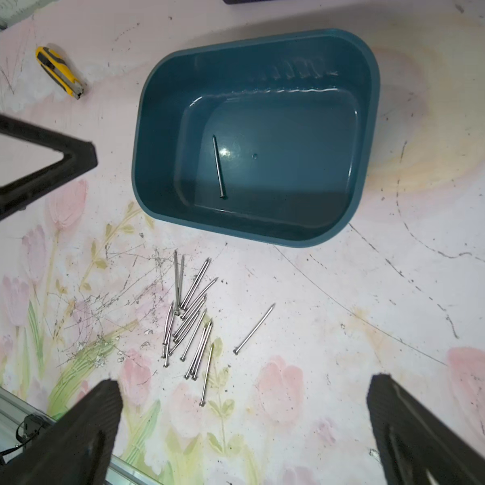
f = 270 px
Prompt: Compute the lateral displacement of the nail located at (238, 347) from the center of the fingertips. Tell me briefly.
Response: Looks like 0.5 centimeters left.

Prompt: Distance the end effector must still advance to draw level with the nail located at (238, 347)? Tell me briefly.
Response: Still 16.8 centimeters.

